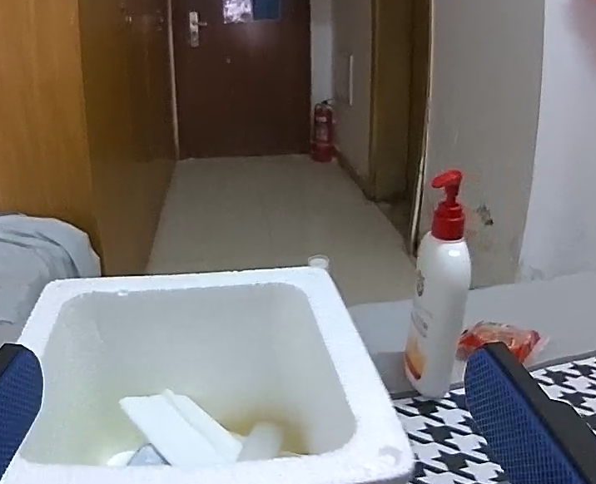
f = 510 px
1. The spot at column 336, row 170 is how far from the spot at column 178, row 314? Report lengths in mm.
Roughly 3328 mm
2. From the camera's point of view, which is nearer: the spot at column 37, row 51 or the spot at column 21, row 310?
The spot at column 21, row 310
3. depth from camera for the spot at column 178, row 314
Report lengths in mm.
Roughly 306 mm
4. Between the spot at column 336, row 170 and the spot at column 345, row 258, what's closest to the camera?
The spot at column 345, row 258
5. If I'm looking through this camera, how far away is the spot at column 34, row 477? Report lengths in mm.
Roughly 159 mm
